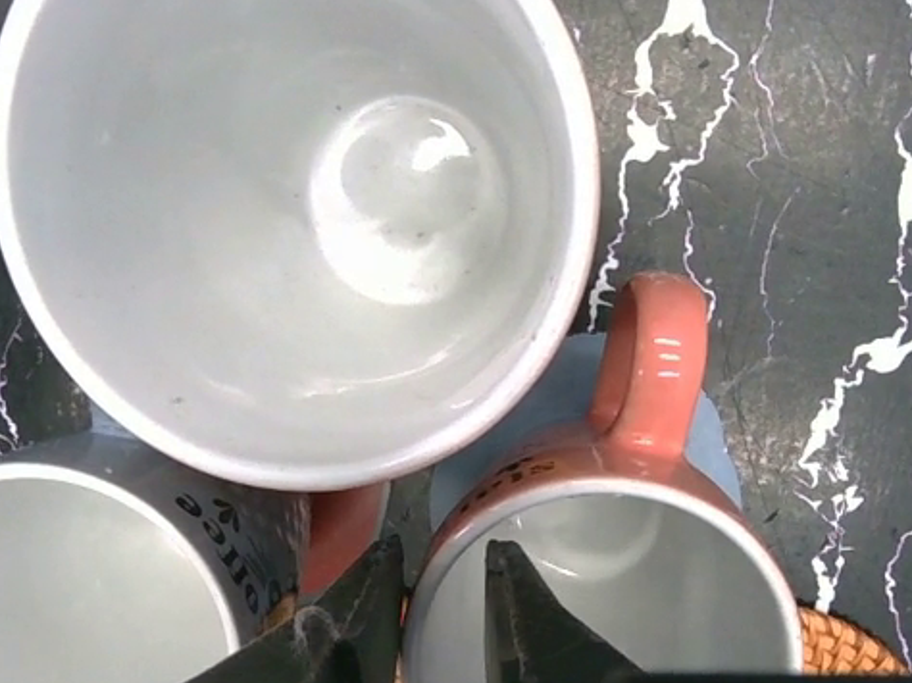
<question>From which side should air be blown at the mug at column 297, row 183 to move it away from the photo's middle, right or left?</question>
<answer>Right.</answer>
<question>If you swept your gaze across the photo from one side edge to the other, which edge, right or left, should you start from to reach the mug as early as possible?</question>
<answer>Left.</answer>
